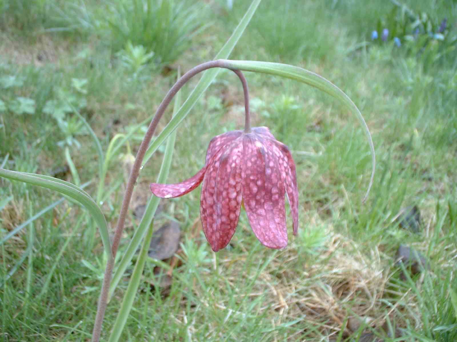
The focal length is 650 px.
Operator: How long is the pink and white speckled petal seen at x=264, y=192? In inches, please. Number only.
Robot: 1.5
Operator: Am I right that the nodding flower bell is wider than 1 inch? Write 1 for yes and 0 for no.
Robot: 1
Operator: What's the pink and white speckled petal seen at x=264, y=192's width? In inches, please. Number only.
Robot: 0.6
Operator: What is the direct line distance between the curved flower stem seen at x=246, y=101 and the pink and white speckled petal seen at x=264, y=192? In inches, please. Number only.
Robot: 1.2
